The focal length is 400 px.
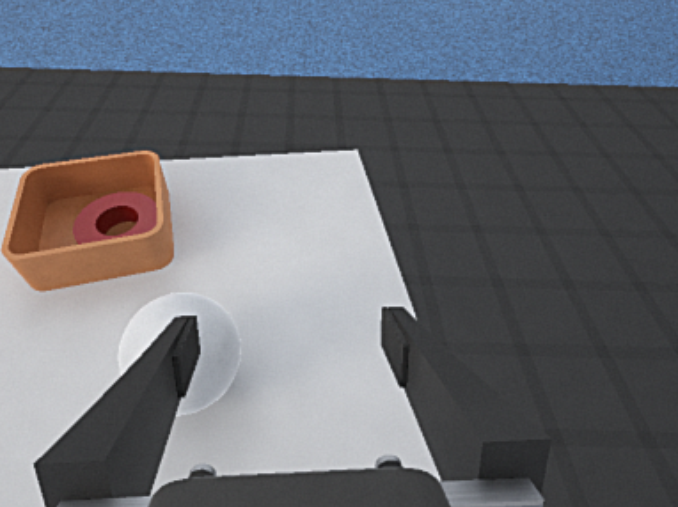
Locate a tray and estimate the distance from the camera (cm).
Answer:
(57,210), 31.0 cm

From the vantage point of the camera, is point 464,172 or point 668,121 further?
point 668,121

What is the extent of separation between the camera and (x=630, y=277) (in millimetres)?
338

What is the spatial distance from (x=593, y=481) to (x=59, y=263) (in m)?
0.349

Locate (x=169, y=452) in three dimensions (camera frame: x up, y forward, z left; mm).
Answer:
(-112, 216, 96)

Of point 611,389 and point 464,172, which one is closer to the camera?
point 611,389

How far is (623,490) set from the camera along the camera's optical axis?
0.787ft

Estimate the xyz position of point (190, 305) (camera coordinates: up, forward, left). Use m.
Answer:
(-0.028, 0.204, 0.079)

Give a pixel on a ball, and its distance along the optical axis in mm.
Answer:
(212,335), 200 mm

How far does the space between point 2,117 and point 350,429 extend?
46.9 centimetres

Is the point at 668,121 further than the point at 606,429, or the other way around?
the point at 668,121

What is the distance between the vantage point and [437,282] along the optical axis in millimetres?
313

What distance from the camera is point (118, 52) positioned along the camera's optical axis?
1.965 meters

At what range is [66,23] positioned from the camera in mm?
2127

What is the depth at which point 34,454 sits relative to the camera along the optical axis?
20.6 centimetres

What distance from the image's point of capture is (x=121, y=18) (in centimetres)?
222.5

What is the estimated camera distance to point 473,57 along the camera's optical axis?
2.238m

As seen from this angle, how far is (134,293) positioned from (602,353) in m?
0.327

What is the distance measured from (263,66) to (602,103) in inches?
71.95
